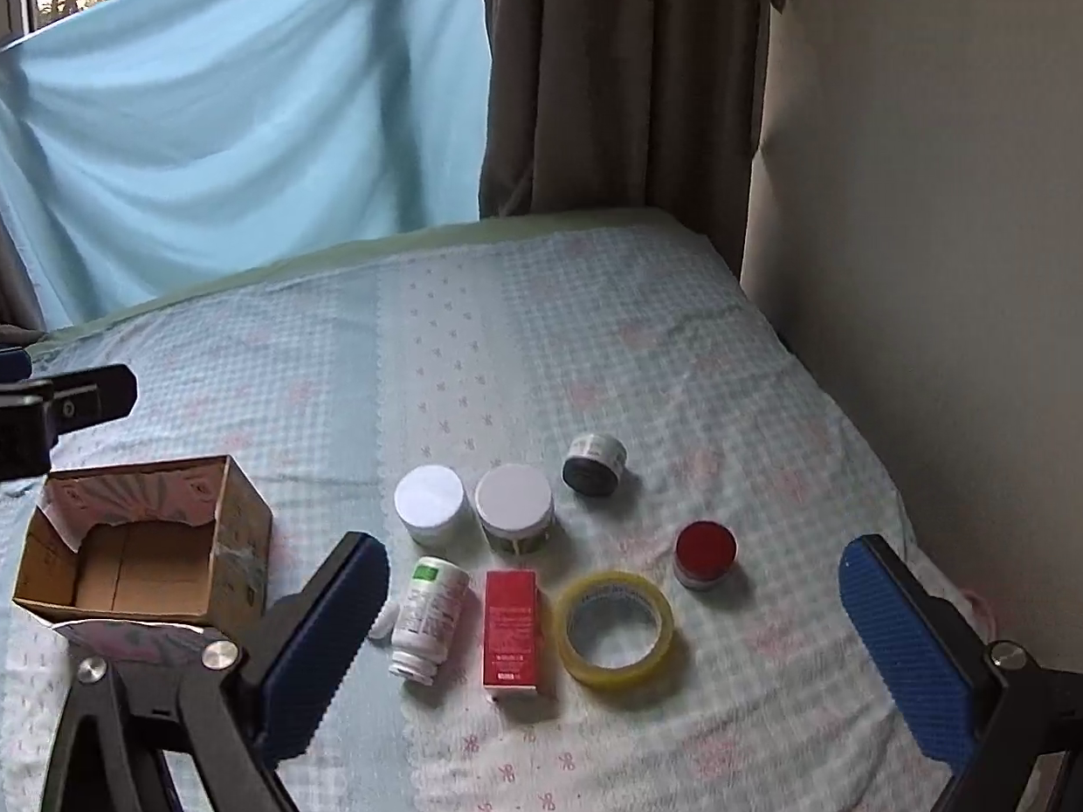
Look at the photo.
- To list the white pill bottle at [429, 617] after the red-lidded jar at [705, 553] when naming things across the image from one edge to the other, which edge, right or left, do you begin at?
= right
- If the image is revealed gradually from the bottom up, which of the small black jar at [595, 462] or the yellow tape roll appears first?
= the yellow tape roll
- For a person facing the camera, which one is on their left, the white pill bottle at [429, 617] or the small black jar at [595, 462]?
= the small black jar
